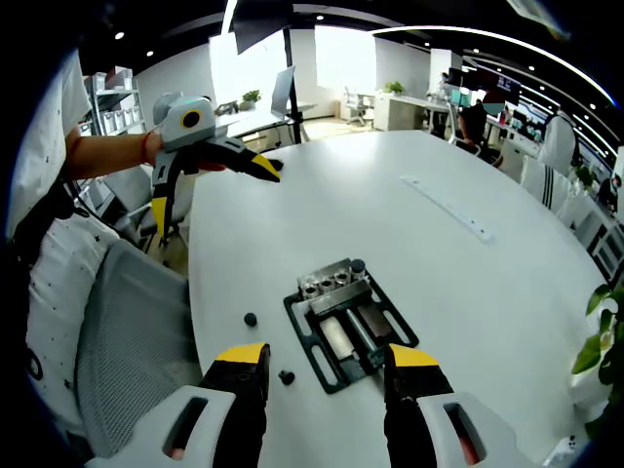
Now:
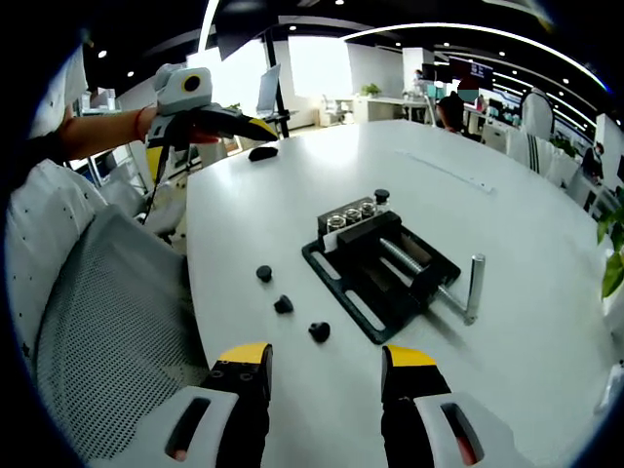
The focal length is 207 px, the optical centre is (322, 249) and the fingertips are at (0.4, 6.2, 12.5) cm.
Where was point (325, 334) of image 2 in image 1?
[290, 380]
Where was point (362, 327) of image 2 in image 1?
[319, 378]
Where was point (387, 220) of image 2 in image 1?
[356, 293]
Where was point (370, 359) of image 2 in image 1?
[323, 406]
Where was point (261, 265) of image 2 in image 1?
[248, 312]
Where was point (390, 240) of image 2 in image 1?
[356, 311]
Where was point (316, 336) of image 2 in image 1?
[283, 380]
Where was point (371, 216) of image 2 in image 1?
[344, 286]
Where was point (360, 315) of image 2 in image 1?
[319, 370]
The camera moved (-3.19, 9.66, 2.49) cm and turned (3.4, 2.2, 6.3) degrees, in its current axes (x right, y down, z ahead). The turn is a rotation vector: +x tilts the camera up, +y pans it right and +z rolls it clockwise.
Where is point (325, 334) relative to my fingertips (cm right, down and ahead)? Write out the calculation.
In image 1: (290, 380)
Lens distortion: too large to triangulate
Estimated depth ≈ 17.4 cm
Right of the camera ≈ 0.3 cm
Down from the camera ≈ 7.6 cm
Offset = (right, down, depth) − fingertips = (0.3, 7.6, 17.4) − (0.4, 6.2, 12.5) = (-0.1, 1.4, 4.9) cm
Between the fingers? no
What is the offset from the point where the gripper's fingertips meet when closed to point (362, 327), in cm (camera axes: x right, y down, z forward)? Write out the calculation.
In image 1: (319, 378)
Lens distortion: too large to triangulate
Estimated depth ≈ 18.2 cm
Right of the camera ≈ 3.7 cm
Down from the camera ≈ 7.3 cm
Offset = (right, down, depth) − fingertips = (3.7, 7.3, 18.2) − (0.4, 6.2, 12.5) = (3.3, 1.1, 5.7) cm
Between the fingers? no
